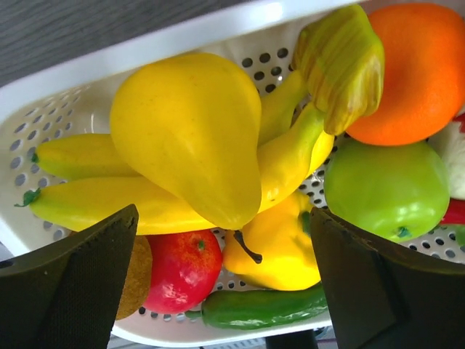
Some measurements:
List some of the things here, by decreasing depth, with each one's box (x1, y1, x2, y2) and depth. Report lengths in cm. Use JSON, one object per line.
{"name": "red apple", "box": [144, 230, 222, 314], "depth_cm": 21.5}
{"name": "yellow bell pepper", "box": [223, 190, 320, 291], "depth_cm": 20.7}
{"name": "yellow banana", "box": [307, 131, 335, 177], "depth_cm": 17.9}
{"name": "brown kiwi", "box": [116, 236, 153, 320], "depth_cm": 17.9}
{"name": "white plastic basket", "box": [0, 0, 465, 348], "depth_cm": 17.5}
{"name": "yellow banana", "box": [258, 71, 308, 146], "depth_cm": 16.6}
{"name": "yellow banana", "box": [23, 105, 324, 235], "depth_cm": 16.0}
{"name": "orange fruit", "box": [347, 3, 465, 145], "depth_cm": 13.1}

